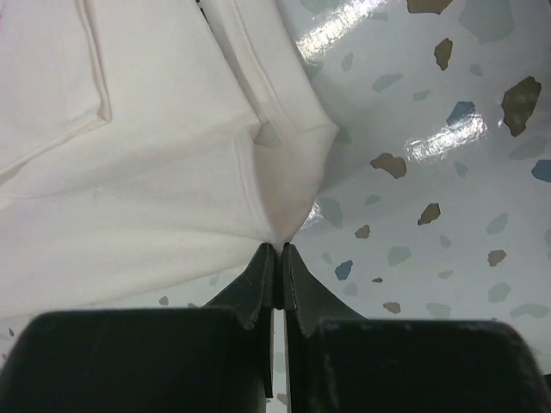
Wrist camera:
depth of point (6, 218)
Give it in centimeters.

25.1 cm

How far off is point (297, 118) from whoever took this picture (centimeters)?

18.3 cm

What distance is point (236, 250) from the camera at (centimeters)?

20.4 cm

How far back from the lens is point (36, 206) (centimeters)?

24.1 cm

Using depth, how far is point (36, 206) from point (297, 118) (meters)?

0.199 m

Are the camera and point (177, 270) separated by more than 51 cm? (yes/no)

no

